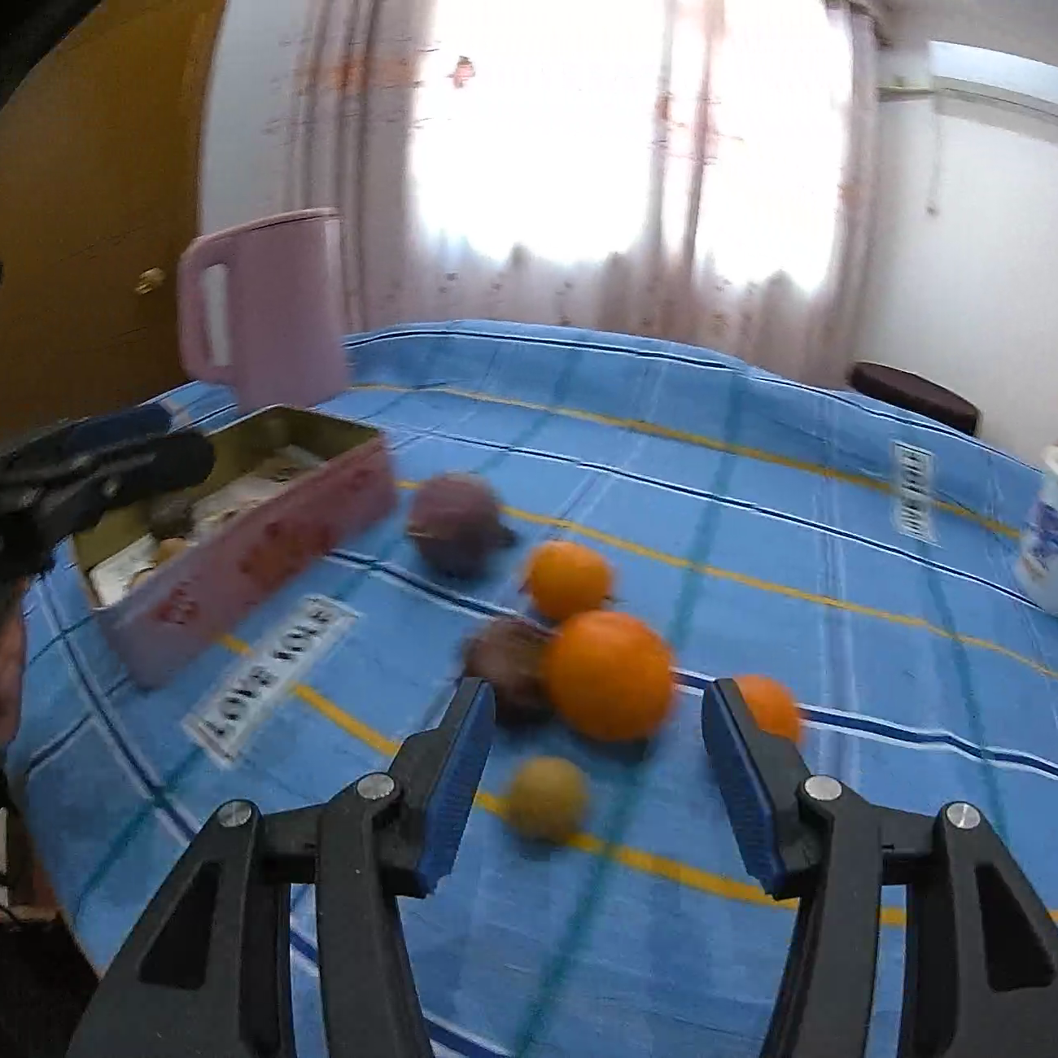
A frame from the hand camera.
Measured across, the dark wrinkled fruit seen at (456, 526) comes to 4.4 centimeters.
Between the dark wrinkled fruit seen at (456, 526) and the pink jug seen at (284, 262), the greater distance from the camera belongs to the pink jug.
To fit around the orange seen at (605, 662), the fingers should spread 4.2 centimeters.
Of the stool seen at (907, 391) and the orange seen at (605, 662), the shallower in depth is the orange.
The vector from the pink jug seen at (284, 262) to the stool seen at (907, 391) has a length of 198.6 centimeters.
